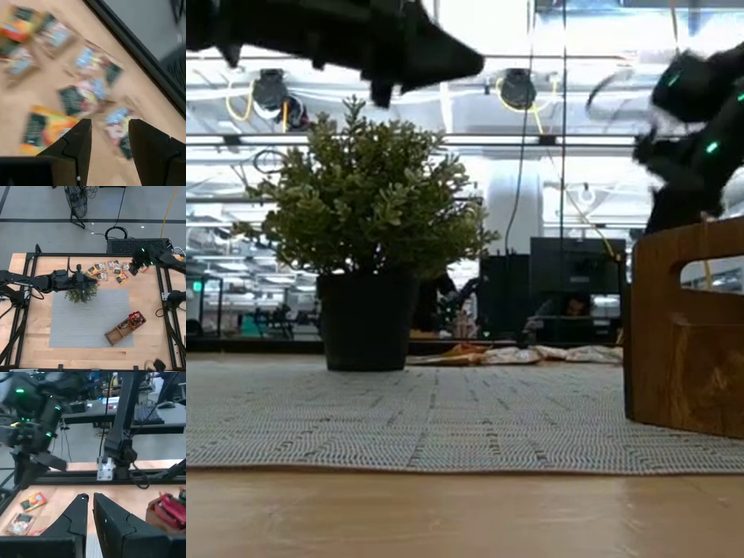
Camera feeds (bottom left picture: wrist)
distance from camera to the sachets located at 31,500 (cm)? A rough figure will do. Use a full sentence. The camera sees the sachets located at 31,500 at a depth of 55 cm.
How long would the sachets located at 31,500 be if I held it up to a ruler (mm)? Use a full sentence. The physical length of the sachets located at 31,500 comes to roughly 75 mm.
